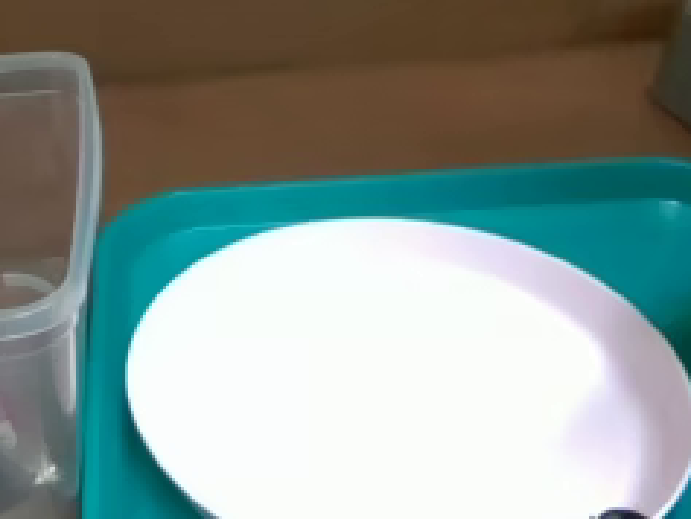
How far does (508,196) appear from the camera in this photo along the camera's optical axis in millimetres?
476

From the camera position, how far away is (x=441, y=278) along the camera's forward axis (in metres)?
0.406

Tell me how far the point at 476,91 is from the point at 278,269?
25.1cm

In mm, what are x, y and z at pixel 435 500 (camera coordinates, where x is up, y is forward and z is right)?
(-76, 317, 27)

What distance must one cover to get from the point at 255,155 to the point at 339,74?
0.121m

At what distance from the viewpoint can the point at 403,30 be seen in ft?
2.056

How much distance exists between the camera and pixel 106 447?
31.3cm

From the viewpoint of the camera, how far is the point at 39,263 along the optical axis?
1.361 ft

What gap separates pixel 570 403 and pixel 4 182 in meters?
0.240

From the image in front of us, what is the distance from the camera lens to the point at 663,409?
1.119ft

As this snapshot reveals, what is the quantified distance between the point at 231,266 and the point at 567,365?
0.129 m

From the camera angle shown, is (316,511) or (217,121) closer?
(316,511)

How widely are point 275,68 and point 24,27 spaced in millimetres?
165

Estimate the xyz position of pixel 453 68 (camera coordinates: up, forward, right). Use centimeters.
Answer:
(12.2, 62.8, 6.6)

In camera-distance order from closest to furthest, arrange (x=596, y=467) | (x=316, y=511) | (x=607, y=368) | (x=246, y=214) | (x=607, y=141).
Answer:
1. (x=316, y=511)
2. (x=596, y=467)
3. (x=607, y=368)
4. (x=246, y=214)
5. (x=607, y=141)

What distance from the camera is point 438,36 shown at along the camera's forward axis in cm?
63.5

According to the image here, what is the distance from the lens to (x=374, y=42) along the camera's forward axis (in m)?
0.627

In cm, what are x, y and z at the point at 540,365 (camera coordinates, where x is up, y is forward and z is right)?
(-3.8, 37.2, 6.8)

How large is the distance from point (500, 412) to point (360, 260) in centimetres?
9.1

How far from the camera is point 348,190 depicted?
46.2cm

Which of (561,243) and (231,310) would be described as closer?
(231,310)

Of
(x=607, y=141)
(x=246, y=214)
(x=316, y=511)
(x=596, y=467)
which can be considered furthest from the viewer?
(x=607, y=141)

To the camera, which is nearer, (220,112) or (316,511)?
(316,511)
